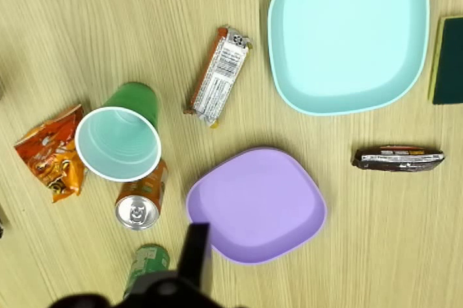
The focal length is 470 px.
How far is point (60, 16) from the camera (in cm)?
55.8
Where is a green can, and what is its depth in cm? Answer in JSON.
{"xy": [151, 260], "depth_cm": 72.2}
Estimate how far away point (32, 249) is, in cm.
74.4
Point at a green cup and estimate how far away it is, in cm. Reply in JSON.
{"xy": [117, 136], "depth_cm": 59.7}
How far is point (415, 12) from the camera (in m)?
0.561
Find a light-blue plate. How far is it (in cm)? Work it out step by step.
Pixel: (348, 6)
Endpoints: (268, 36), (428, 36)
Apparent size = 428 − 268 = 160 px
Real size ≈ 18.9 cm
Depth = focal length × real size / apparent size = 470 × 18.9 / 160 = 55.5 cm
